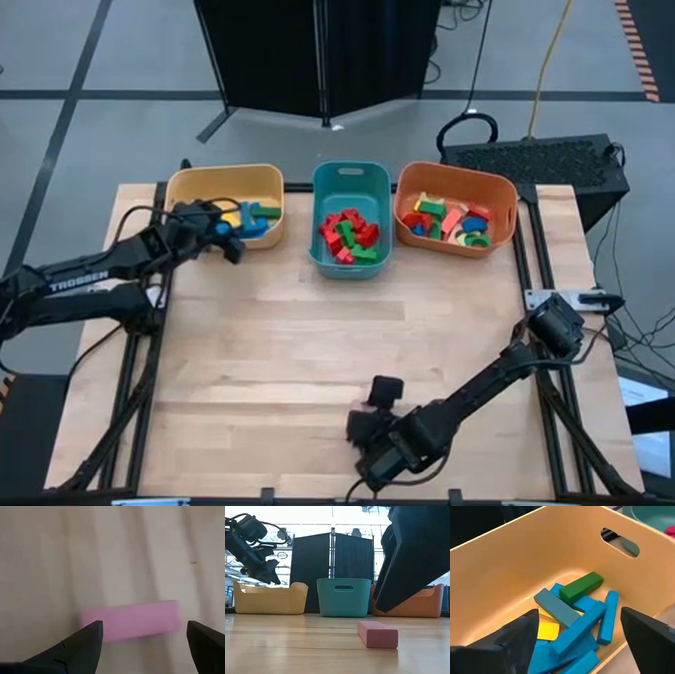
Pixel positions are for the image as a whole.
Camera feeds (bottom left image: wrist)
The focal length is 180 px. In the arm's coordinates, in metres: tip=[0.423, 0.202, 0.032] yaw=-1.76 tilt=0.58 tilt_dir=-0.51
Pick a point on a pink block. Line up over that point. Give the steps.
Pink block: at (130, 622)
Going straight down, the gripper lands at: (134, 627)
Gap right in the image ≈ -0.004 m
Gap up in the image ≈ 0.004 m
Image right, in the arm's axes = (cos(yaw), sin(yaw)) = (cos(-1.76), sin(-1.76)) = (-0.188, -0.982)
Image up, in the arm's axes = (-sin(yaw), cos(yaw)) = (0.982, -0.188)
Move = gap right × image right + gap up × image up = -0.004 × (-0.188, -0.982) + 0.004 × (0.982, -0.188) = (0.005, 0.003) m
Target = tip + move = (0.423, 0.202) + (0.005, 0.003) = (0.428, 0.205) m
Distance to move = √(0.005² + 0.003²) = 0.006 m
Lined up before the move (within 0.02 m)? 0.006 < 0.02, so yes
